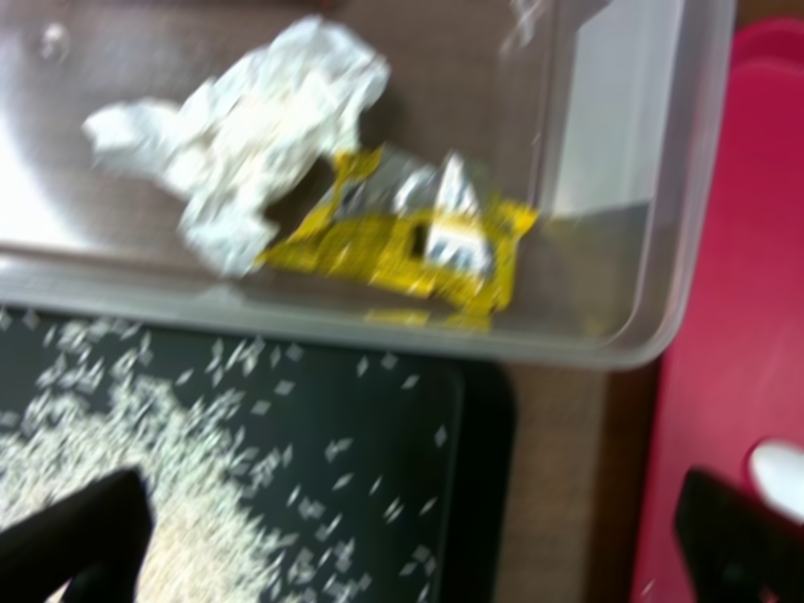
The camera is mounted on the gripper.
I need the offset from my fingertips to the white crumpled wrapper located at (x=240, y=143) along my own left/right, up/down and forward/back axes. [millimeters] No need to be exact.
62mm left / 39mm up / 126mm forward
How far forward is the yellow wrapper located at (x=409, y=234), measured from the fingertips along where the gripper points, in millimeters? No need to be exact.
about 114mm
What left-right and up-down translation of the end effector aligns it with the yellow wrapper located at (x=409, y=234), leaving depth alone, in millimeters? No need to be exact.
3mm left / 9mm up
